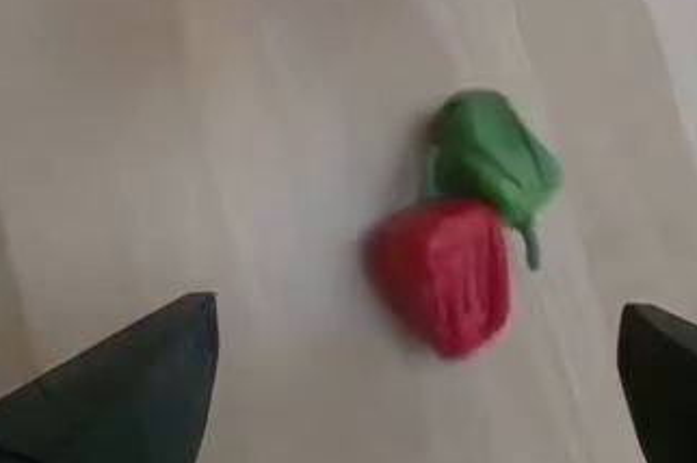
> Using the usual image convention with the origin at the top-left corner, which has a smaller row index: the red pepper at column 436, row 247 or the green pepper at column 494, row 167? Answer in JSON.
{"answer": "the green pepper"}
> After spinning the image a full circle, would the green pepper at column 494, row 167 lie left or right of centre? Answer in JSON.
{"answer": "right"}
